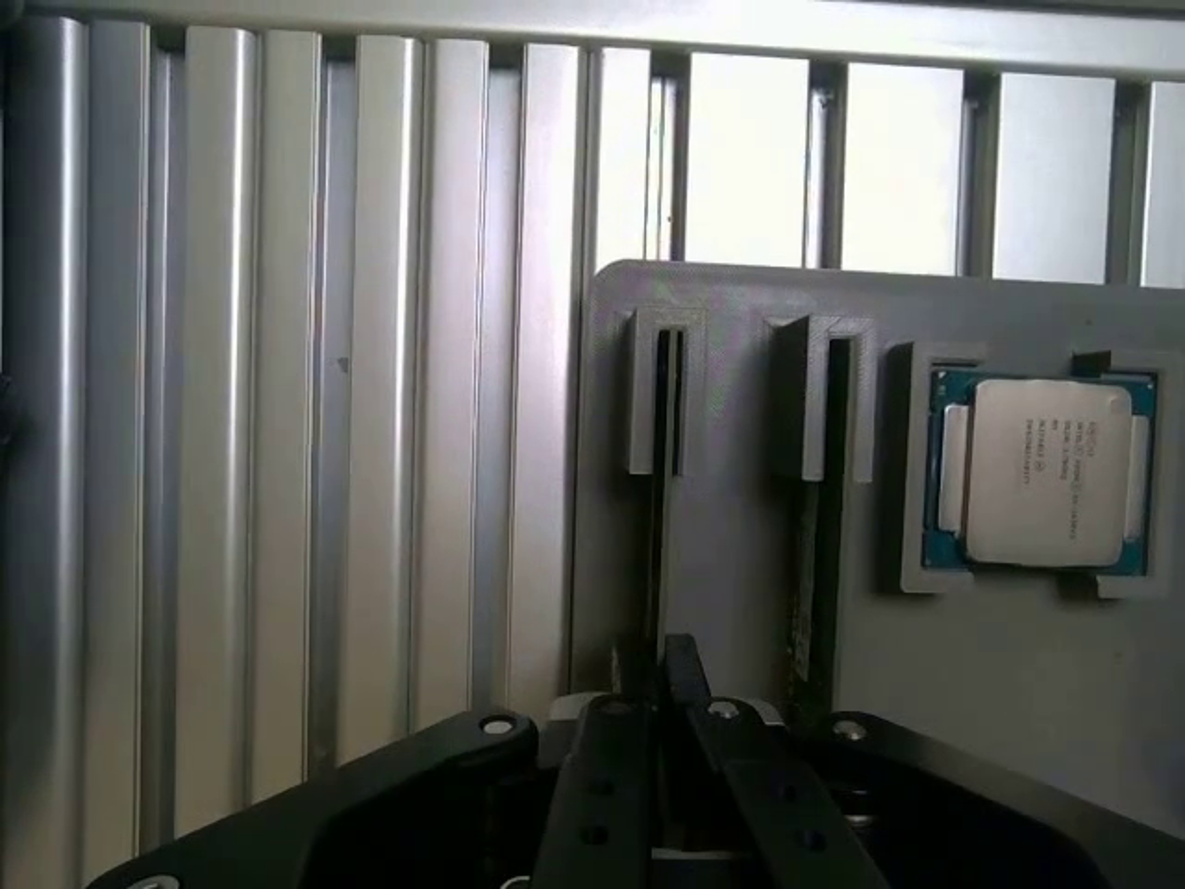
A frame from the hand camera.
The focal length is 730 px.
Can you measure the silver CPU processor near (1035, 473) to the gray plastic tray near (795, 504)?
5.3cm
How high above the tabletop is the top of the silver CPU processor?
2.2cm
